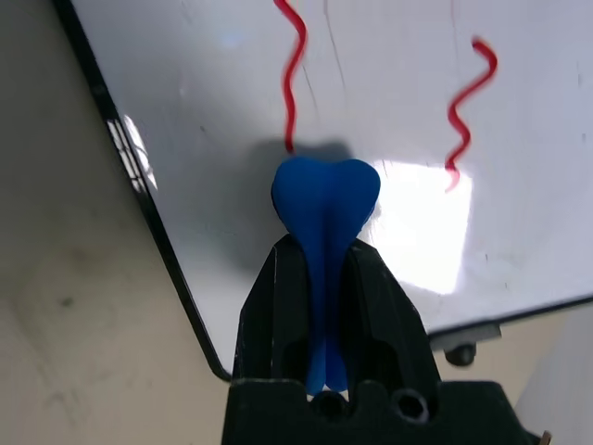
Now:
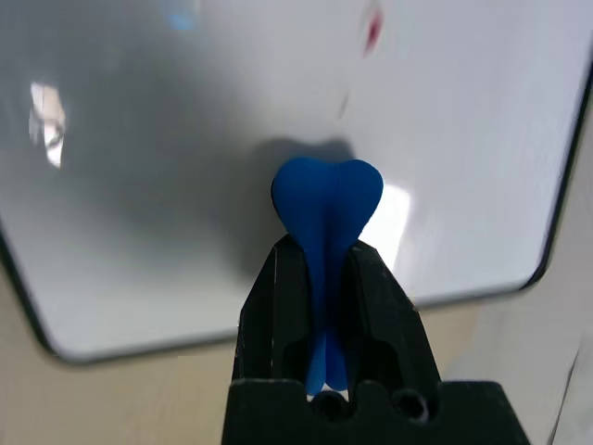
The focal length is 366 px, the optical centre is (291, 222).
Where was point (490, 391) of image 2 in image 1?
on the gripper
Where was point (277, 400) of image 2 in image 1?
on the gripper
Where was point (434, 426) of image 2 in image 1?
on the gripper
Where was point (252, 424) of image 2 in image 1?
on the gripper
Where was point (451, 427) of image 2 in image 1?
on the gripper
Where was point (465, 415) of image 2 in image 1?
on the gripper
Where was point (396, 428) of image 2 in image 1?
on the gripper
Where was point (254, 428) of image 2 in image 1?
on the gripper
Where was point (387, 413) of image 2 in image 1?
on the gripper
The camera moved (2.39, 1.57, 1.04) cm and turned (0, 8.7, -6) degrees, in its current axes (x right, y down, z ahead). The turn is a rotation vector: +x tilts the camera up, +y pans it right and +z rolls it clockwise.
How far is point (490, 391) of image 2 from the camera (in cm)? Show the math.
Match in image 1: it moves with the camera, so can't triangulate
Depth: about 6.5 cm
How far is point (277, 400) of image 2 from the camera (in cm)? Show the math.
Match in image 1: it moves with the camera, so can't triangulate
Depth: about 6.2 cm
